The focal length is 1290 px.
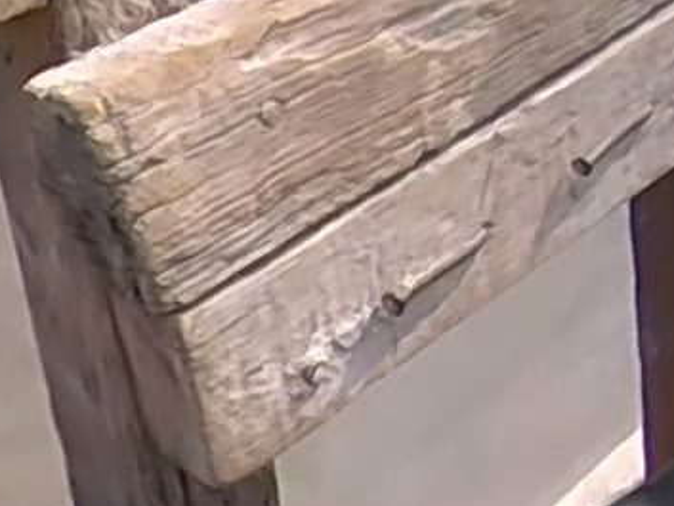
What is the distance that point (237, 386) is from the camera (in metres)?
0.32

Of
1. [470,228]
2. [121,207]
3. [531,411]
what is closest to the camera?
[121,207]

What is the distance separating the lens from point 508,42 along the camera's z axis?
358 mm

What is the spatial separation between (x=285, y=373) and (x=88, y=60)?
0.306 feet

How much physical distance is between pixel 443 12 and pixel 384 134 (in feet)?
0.12

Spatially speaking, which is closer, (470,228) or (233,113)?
(233,113)

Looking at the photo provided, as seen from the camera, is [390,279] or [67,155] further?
[390,279]

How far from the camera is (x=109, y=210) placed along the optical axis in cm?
28.8

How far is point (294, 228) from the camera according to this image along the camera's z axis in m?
0.32

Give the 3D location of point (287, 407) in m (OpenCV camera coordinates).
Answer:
(-0.013, 0.040, 0.334)

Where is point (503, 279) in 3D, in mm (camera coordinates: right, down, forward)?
(49, 8, 381)

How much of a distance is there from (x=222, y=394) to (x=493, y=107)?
11.2 centimetres

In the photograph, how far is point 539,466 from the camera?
3.401 feet

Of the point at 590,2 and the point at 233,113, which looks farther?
the point at 590,2

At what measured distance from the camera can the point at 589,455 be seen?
106.8 centimetres

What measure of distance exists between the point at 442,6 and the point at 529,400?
2.308ft

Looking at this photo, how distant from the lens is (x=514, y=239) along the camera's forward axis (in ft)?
1.25

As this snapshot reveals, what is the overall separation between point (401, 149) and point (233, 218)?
2.22 inches

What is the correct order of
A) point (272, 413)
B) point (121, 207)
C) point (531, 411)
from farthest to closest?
1. point (531, 411)
2. point (272, 413)
3. point (121, 207)

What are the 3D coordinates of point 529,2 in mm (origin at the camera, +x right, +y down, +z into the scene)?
(54, -70, 359)

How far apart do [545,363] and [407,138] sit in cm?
68.7

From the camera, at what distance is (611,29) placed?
38.9cm

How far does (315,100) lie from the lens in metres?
0.32
